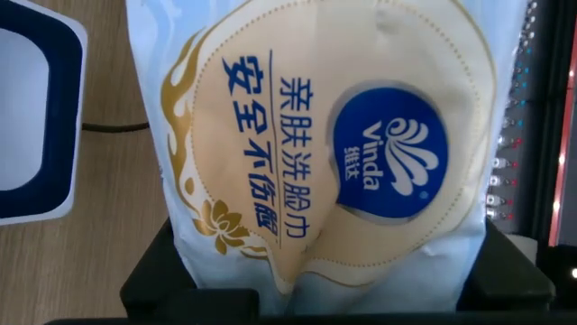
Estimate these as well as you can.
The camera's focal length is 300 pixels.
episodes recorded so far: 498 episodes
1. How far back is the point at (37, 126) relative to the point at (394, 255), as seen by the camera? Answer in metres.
around 0.066 m
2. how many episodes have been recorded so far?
498 episodes have been recorded so far.
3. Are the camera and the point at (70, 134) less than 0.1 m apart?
no
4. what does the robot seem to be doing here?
grasping or handling a vinda pack
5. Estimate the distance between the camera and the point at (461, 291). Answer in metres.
around 0.071 m
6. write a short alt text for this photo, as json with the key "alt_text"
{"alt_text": "a soft plastic vinda packet close to a gripper, above a wooden surface"}
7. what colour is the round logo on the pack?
dark blue with white
